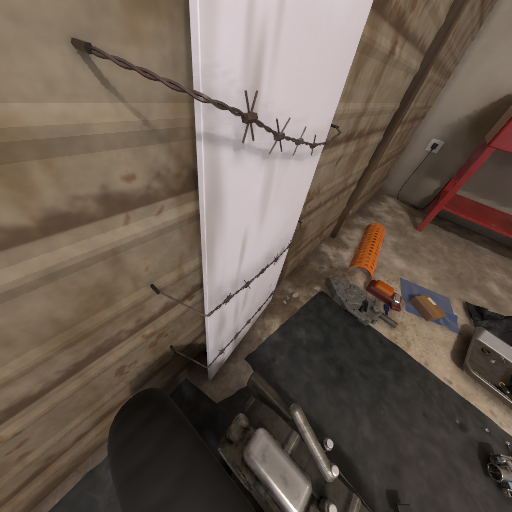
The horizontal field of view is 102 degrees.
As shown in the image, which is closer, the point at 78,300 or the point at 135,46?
the point at 135,46

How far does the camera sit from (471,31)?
43.47 inches

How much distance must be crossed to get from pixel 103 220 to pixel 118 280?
9.2cm

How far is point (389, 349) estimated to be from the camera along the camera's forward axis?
31.89 inches

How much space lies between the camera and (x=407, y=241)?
140.4 cm

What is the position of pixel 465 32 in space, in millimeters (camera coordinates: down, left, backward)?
(-1094, -1026, -1011)

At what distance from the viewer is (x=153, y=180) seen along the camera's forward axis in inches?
9.11

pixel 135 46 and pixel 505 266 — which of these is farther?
pixel 505 266

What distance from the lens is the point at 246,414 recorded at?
1.334 ft

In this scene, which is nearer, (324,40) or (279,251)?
(324,40)

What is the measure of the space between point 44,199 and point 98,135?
69mm

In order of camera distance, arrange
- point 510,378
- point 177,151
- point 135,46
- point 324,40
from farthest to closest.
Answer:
point 510,378 > point 324,40 > point 177,151 > point 135,46

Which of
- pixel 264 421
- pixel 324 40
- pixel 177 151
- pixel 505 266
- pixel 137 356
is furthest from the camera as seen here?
pixel 505 266

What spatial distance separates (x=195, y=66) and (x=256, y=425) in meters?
0.499

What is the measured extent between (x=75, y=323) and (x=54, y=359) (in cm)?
5.8

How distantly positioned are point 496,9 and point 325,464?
233.9 centimetres

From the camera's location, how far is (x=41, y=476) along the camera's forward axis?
385mm

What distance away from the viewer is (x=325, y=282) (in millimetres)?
1012

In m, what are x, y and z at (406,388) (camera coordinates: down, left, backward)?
(0.459, -0.522, -0.716)

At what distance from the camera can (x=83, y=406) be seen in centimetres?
36.3

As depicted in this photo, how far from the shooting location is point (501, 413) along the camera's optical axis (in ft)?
2.332

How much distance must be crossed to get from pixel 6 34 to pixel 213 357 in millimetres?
574

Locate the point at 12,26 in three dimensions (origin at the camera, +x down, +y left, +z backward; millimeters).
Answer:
(-131, 139, -118)
